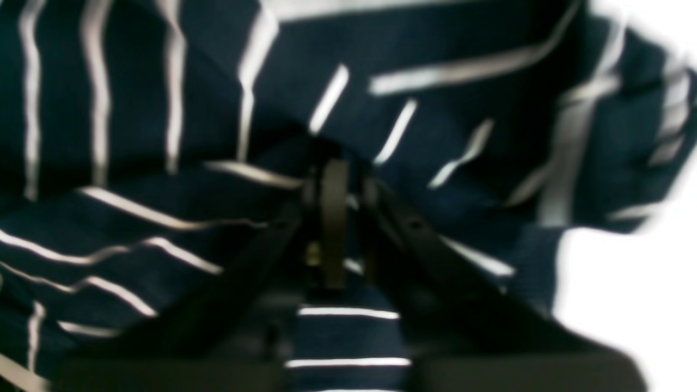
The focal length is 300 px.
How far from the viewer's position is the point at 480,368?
0.039m
